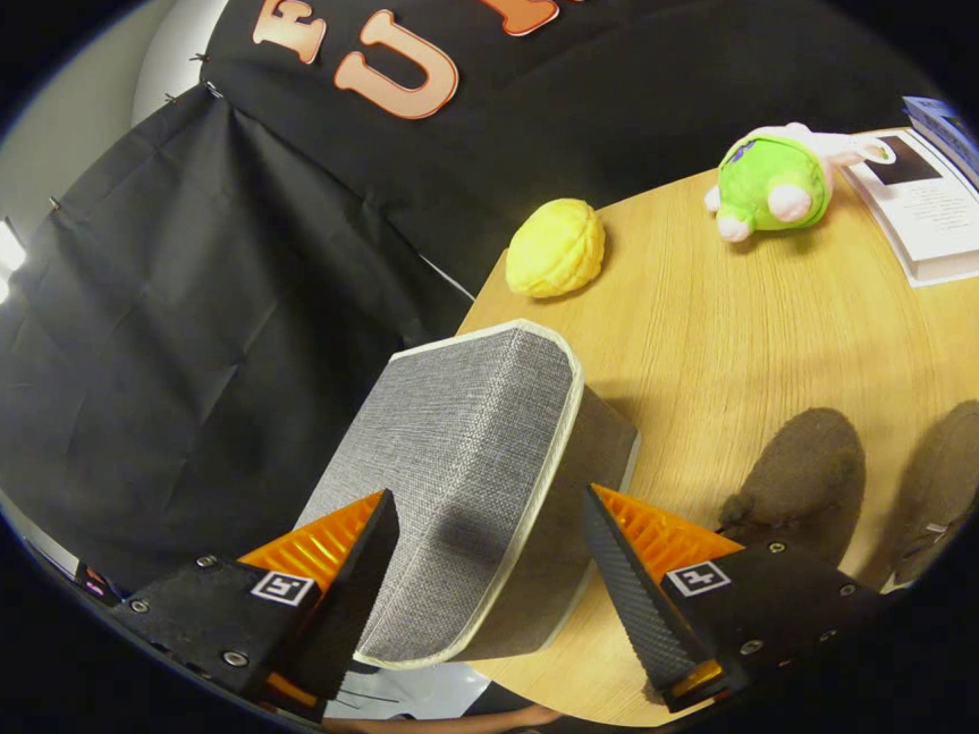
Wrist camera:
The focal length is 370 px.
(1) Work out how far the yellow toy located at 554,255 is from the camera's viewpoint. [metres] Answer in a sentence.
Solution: From where the picture was taken, the yellow toy located at 554,255 is about 0.478 m away.
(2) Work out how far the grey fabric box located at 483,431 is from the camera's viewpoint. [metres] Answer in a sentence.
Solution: From where the picture was taken, the grey fabric box located at 483,431 is about 0.185 m away.
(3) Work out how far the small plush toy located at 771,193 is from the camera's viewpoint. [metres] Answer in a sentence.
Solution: From where the picture was taken, the small plush toy located at 771,193 is about 0.221 m away.
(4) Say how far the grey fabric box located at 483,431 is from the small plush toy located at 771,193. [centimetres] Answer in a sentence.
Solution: The straight-line distance between the grey fabric box located at 483,431 and the small plush toy located at 771,193 is 31.3 cm.
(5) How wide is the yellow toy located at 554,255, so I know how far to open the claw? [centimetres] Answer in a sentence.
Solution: The yellow toy located at 554,255 is approximately 13.4 cm in width.
